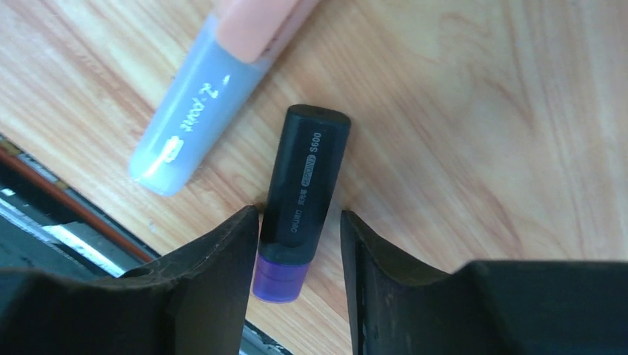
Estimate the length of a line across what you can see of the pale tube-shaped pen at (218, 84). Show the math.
Real size ≈ 2.3 cm
Endpoints: (185, 60), (244, 103)
Size in the image = √((244 - 185)² + (103 - 60)²) = 73 px
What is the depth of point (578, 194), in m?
0.13
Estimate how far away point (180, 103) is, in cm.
10.8
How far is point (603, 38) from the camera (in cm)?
9.9
